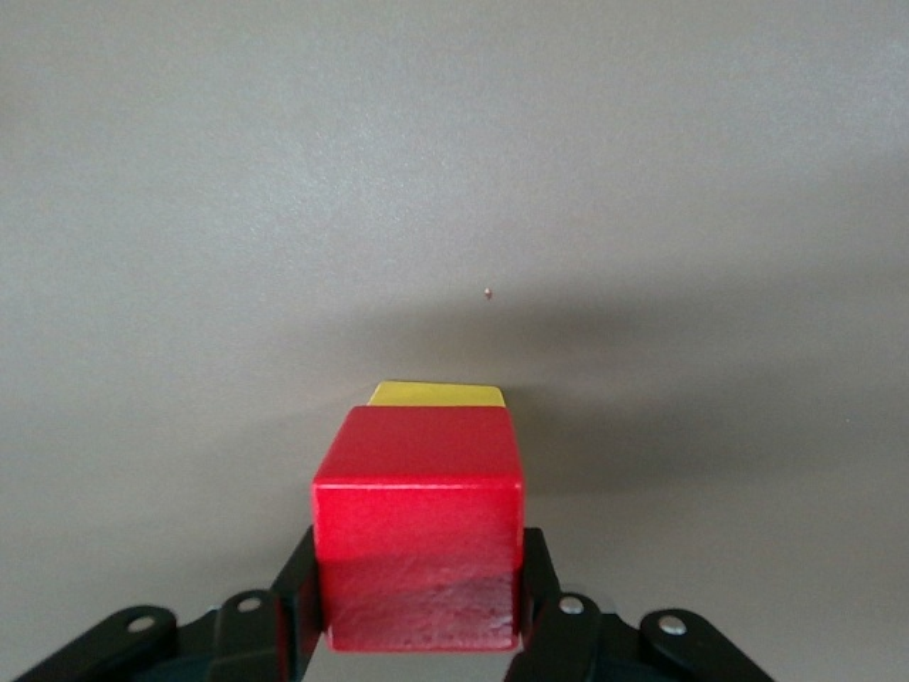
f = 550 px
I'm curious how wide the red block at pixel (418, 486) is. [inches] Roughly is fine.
The red block at pixel (418, 486): about 2 in.

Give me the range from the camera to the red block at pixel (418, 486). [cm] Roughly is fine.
Its depth is about 13 cm.

